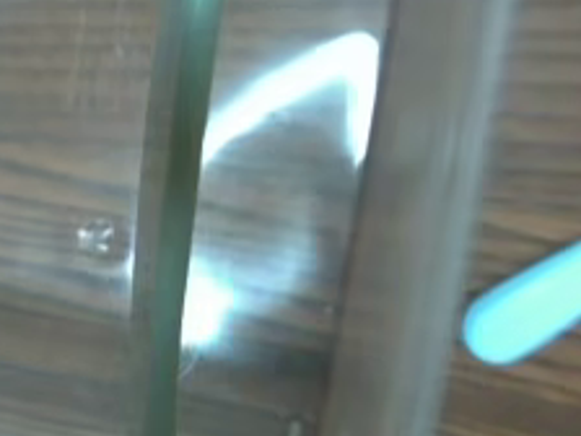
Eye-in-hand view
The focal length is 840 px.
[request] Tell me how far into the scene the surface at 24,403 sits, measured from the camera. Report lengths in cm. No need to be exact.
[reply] 27 cm
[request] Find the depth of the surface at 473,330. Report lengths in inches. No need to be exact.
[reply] 11 in
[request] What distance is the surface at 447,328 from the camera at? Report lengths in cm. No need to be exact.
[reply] 27 cm
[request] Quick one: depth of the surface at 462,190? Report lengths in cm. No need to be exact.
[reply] 27 cm
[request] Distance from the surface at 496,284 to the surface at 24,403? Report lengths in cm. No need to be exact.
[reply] 16 cm
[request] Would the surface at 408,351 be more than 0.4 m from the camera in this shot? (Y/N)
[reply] N
